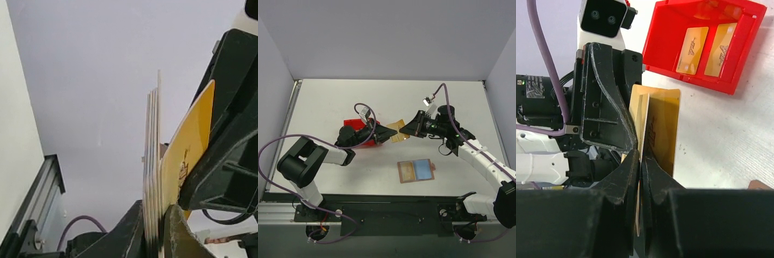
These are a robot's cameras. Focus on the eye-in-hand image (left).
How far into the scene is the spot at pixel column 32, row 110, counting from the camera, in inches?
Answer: 27 inches or so.
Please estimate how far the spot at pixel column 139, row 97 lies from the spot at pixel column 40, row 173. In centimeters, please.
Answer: Best guess: 24 centimeters.
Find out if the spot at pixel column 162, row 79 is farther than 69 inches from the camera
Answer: no
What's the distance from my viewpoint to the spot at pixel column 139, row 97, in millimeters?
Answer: Looks like 745 millimeters.
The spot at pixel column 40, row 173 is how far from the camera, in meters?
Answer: Roughly 0.69 meters from the viewpoint.
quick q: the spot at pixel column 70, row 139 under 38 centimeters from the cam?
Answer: no
